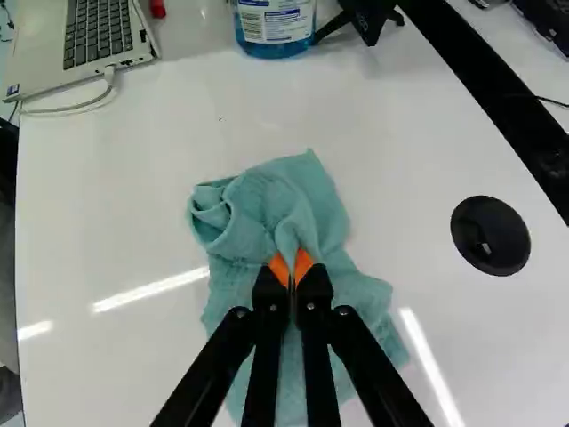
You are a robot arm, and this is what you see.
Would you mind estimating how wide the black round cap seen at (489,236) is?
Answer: Approximately 9.1 centimetres.
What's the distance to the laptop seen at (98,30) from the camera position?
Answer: Approximately 30.3 centimetres.
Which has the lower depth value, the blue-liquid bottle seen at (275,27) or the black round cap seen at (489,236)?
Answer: The black round cap.
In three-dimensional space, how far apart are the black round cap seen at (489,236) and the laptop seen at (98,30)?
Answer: Approximately 59.3 centimetres.
